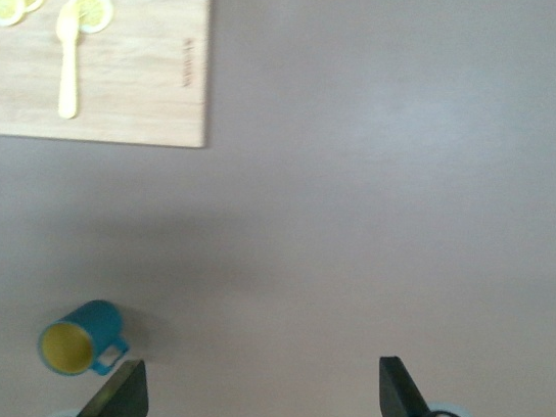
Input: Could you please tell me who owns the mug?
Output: I'm sorry, but the photo doesn't show who owns the mug.
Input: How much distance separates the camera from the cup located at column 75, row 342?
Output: 59.7 cm.
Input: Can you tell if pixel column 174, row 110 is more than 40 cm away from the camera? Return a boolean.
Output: True
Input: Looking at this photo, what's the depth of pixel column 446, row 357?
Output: 62.5 cm.
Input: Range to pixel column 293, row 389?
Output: 65.0 cm.
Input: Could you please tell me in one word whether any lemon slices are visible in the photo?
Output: Yes
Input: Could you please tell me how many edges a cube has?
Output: Twelve edges
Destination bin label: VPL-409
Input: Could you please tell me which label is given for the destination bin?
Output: The destination bin's label is VPL-409.
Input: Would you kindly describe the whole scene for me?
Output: The photo looks down on a plain, greyish surface, with a light wooden board at the top left holding a pale utensil and some yellow citrus slices. A blue mug with a yellow inside lies on its side at the lower left. Two dark gripper fingers reach in from the bottom edge.
